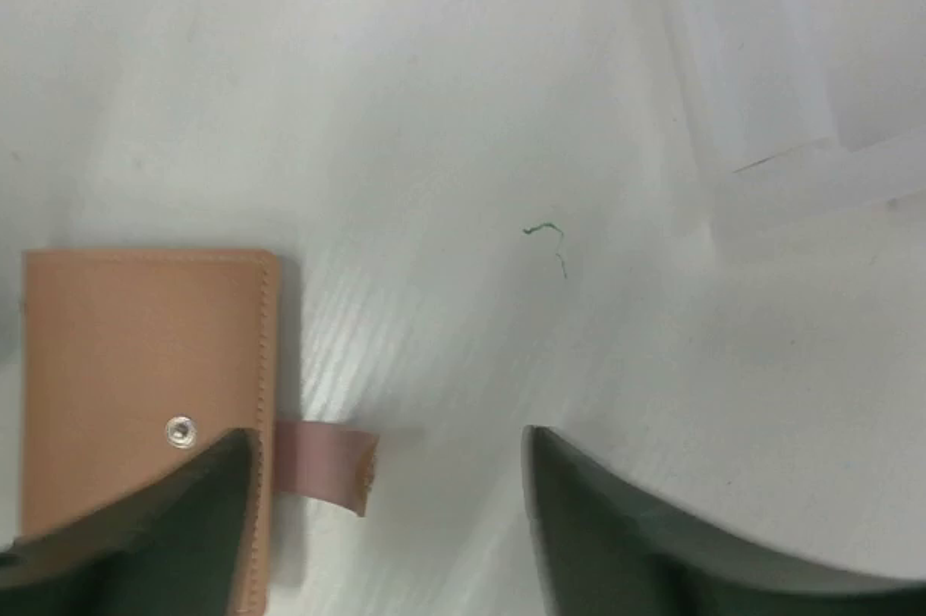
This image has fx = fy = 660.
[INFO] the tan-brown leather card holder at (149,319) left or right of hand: left
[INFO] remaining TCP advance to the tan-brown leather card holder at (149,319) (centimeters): 4.4
